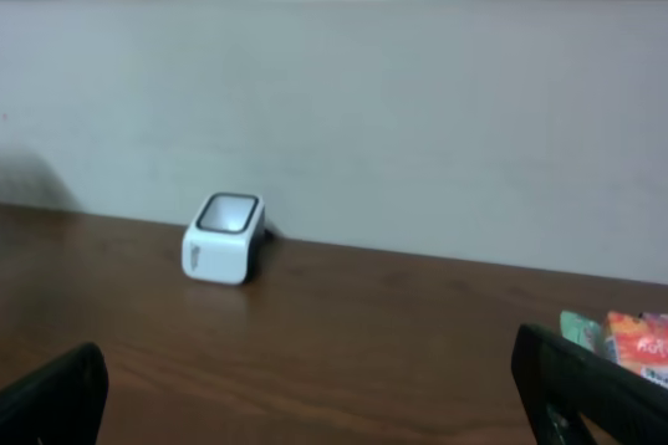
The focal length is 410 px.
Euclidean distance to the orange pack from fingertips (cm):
37.8
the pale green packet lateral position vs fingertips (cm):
right 28.1
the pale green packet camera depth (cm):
40.1
